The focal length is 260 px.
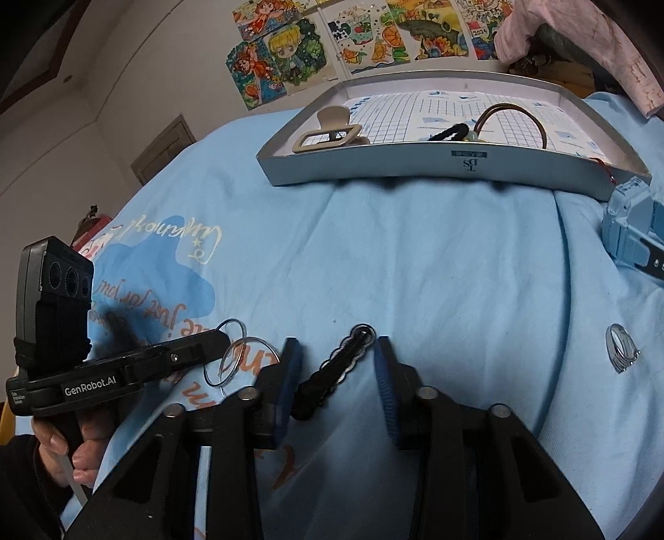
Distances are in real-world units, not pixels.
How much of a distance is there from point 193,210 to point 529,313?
0.982 ft

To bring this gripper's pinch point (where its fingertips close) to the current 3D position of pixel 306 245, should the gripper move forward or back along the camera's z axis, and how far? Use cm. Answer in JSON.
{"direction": "forward", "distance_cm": 3.2}

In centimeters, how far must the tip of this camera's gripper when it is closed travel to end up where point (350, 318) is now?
2.7

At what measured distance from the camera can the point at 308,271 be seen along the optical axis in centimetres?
14.3

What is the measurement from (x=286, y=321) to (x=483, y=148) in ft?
0.510

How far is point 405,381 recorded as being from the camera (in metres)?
0.078

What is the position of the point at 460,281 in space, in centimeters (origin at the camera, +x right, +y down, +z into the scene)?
(5.3, 0.0, 9.9)

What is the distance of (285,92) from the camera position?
94.7cm

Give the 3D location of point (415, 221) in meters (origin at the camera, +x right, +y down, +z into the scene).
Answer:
(0.047, -0.035, 0.141)

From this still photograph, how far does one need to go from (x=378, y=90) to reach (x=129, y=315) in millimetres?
424

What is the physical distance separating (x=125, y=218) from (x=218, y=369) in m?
0.349

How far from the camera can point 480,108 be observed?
0.208 m

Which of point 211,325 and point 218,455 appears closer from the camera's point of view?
point 218,455

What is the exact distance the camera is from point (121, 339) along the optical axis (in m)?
0.142

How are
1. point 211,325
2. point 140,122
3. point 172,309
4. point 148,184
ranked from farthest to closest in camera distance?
1. point 140,122
2. point 148,184
3. point 172,309
4. point 211,325

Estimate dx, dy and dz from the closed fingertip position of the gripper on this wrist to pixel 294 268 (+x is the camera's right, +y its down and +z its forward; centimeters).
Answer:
(-2.4, -4.4, 2.0)

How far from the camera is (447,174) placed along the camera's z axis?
15.5 centimetres

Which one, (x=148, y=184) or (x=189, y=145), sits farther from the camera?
(x=189, y=145)

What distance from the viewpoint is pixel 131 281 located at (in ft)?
0.611

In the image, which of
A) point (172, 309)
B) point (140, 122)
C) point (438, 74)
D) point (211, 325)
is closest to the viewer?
point (211, 325)

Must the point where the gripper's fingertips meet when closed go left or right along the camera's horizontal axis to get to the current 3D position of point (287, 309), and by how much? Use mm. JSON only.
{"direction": "left", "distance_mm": 25}

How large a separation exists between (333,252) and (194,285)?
0.375ft

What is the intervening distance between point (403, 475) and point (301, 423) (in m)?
0.049

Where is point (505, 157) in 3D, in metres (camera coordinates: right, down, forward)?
(0.109, -0.079, 0.122)

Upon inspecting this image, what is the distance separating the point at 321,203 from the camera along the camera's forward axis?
0.192 m

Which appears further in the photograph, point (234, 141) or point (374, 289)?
point (234, 141)

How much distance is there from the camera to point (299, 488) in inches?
3.15
